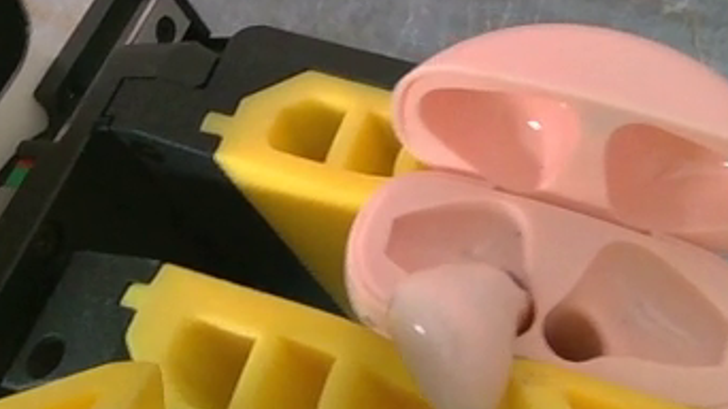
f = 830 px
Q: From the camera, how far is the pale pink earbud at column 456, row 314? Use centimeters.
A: About 8.5 cm.
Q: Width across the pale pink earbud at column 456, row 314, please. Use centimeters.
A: Looks like 1.4 cm.
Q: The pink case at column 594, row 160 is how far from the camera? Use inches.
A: Roughly 3.8 in from the viewpoint.
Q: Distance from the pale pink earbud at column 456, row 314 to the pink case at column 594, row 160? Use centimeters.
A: It comes to 2.6 cm.
